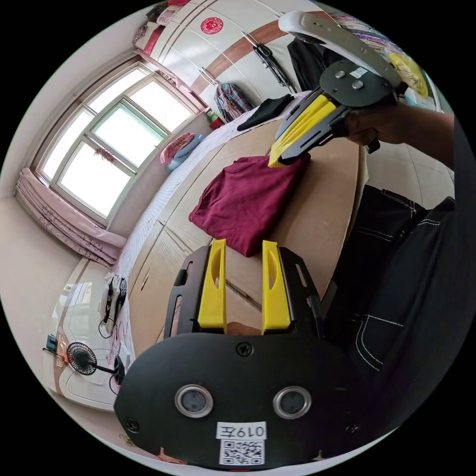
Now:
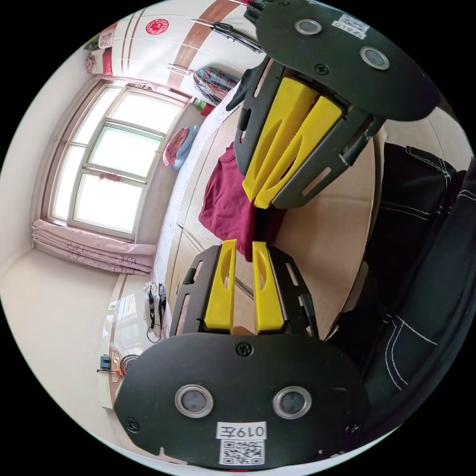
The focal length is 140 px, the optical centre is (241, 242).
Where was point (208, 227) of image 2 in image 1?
[200, 225]
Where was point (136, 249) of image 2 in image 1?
[106, 236]
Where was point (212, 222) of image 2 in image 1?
[205, 221]
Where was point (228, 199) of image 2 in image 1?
[228, 202]
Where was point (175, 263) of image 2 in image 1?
[146, 259]
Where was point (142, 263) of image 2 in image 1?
[108, 252]
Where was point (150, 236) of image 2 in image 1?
[123, 228]
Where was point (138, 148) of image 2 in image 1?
[141, 137]
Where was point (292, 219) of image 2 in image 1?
[286, 227]
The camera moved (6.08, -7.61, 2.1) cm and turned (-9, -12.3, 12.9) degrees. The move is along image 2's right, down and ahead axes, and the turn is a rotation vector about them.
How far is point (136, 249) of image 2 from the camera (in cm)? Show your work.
Match in image 1: (106, 236)
Lens distortion: too large to triangulate
Estimated depth ≈ 299.2 cm
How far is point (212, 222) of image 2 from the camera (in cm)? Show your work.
Match in image 1: (205, 221)
Lens distortion: small
Corrected for the turn = (205, 221) rotated by (9, 12.3, -12.9) degrees = (229, 204)
Shift in y = 204 - 222 = -18 px
Pixels from centre = 204 - 242 = -38 px
Depth = (focal length * move down - pixels from centre * move ahead) / shift = (140 * (-7.61) - (-38) * 2.1) / (-18) = (-1065.4 - (-79.8)) / (-18) = -985.6 / (-18) = 54.8 cm
